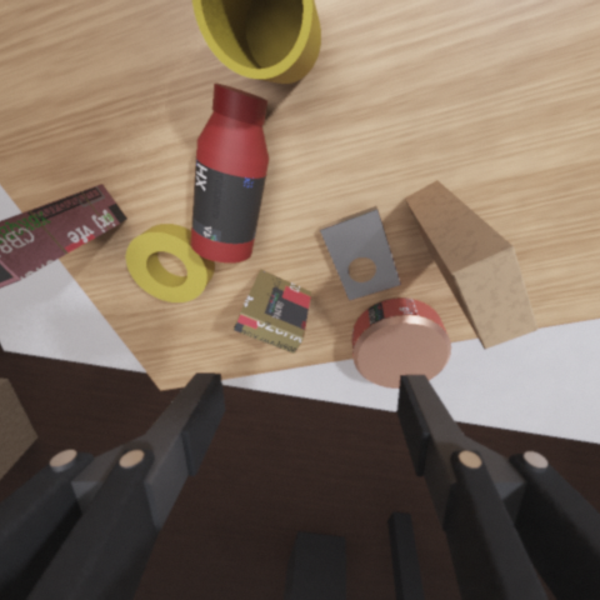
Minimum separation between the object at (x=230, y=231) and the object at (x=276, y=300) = 2.2 cm
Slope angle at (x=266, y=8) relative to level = 0°
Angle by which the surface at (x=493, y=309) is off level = 0°
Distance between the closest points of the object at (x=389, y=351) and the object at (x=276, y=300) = 4.9 cm
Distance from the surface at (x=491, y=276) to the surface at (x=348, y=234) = 12.7 cm
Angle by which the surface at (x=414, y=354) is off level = 0°
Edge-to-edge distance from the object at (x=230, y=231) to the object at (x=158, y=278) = 0.8 cm
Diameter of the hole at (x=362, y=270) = 2.3 cm
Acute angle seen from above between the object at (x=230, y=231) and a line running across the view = 76°
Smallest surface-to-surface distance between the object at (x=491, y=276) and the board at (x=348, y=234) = 2.1 cm
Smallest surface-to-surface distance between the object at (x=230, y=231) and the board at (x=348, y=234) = 4.5 cm
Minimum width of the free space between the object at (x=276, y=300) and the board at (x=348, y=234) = 3.0 cm
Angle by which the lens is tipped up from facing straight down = 34°
